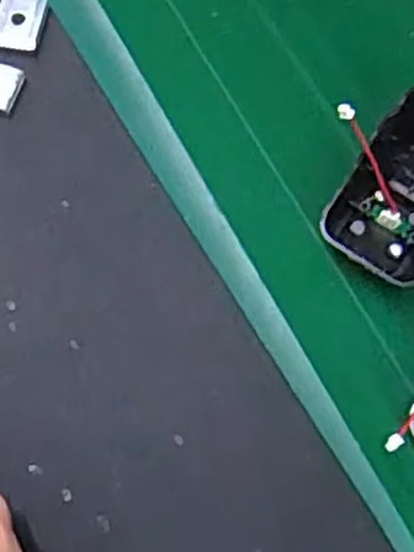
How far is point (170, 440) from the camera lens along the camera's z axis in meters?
0.280

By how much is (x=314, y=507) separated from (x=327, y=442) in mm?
22

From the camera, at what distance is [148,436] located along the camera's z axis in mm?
279

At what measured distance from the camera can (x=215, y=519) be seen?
0.894ft

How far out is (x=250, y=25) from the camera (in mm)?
359

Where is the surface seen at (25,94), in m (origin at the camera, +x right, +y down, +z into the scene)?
(-0.074, -0.074, 0.323)

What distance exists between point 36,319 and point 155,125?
0.095 m

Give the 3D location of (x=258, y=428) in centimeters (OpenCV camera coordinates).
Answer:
(1.7, 5.1, 28.4)

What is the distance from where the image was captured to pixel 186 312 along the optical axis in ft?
0.975

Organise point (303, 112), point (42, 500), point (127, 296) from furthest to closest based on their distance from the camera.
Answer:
point (303, 112) → point (127, 296) → point (42, 500)

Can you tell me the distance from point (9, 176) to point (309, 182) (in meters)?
0.130

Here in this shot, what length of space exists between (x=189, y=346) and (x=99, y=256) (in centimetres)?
4.7

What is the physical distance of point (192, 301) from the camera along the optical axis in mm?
299

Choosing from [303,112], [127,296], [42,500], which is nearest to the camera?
[42,500]

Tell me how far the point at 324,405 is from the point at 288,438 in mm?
18

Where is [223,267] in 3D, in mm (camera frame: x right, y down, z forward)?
(6, -3, 306)

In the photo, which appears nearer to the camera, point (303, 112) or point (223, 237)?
point (223, 237)

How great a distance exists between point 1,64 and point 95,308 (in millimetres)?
108

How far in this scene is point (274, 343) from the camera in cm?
29.9

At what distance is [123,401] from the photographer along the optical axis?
0.928 ft

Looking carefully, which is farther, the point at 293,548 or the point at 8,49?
the point at 8,49

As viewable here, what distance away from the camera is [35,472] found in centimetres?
27.2
